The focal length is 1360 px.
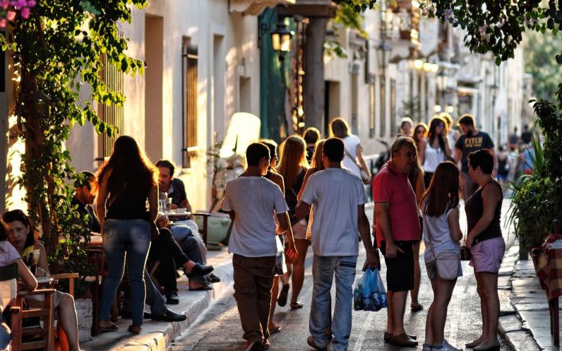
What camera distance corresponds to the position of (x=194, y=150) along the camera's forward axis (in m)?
22.4

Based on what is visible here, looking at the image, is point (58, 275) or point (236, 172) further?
point (236, 172)

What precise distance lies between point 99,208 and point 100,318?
0.99 meters

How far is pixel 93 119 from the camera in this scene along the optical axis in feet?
40.5

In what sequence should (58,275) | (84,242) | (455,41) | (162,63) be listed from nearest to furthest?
1. (58,275)
2. (84,242)
3. (162,63)
4. (455,41)

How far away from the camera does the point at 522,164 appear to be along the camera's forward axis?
40.8 meters

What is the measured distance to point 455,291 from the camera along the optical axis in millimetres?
16199

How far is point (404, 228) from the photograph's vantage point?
11865mm

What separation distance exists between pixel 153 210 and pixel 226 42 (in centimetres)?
1295

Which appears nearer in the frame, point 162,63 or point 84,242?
point 84,242

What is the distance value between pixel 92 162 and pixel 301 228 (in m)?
4.39

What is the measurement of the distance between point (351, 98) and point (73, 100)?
86.0ft

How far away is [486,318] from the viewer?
1180 centimetres

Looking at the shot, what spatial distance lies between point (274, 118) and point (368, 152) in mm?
10982

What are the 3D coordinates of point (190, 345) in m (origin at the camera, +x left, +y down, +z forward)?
(0.82, 1.54, 12.37)

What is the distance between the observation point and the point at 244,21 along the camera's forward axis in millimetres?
26800

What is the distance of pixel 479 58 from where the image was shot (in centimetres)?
7141

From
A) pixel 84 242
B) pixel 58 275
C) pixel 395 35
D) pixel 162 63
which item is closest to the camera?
pixel 58 275

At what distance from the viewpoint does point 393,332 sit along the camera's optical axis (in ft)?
39.8

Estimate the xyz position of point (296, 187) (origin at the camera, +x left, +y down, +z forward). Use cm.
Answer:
(-17, 13, 1427)

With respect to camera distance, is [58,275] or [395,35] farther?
[395,35]

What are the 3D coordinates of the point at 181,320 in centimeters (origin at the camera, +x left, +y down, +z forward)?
(96, 139, 1316)

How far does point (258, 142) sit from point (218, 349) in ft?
6.11
